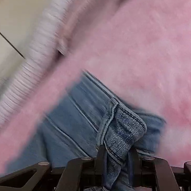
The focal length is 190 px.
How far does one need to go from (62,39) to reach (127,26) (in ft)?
1.240

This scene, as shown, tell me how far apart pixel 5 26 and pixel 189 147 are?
2.195 metres

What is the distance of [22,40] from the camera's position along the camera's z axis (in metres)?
1.995

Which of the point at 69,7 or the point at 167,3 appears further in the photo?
the point at 69,7

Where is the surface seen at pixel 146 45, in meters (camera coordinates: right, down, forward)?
(0.095, -0.095, 0.356)

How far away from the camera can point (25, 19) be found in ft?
6.392

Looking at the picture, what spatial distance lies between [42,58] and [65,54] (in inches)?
4.31

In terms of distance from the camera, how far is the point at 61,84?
625 millimetres

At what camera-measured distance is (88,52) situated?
0.662 meters

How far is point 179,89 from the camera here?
0.671 ft

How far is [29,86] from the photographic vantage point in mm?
838

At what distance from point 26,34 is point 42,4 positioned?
38.0 centimetres

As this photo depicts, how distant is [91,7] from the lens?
34.16 inches

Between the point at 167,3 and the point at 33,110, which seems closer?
the point at 167,3

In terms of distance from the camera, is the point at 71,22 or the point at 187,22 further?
the point at 71,22

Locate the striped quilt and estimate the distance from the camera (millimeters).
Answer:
(23, 76), 822 millimeters

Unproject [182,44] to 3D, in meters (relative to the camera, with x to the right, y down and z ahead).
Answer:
(0.127, -0.076, 0.261)

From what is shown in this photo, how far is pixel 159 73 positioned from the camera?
0.257m
